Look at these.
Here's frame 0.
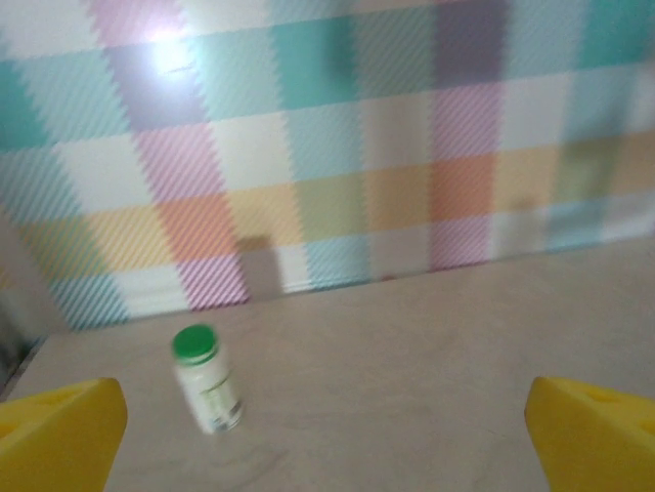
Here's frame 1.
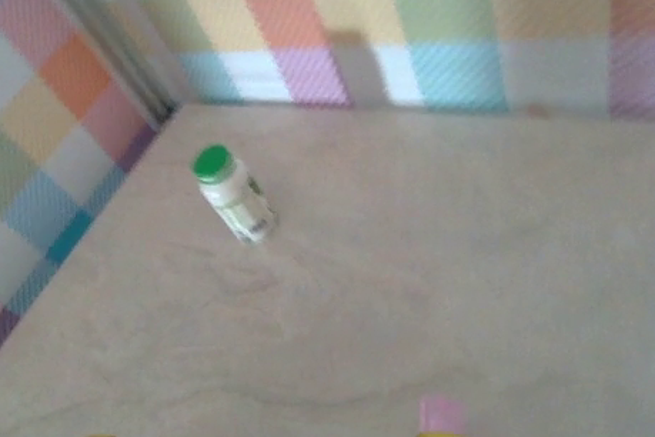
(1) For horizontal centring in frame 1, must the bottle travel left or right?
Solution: Right.
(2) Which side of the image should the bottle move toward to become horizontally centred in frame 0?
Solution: Right.
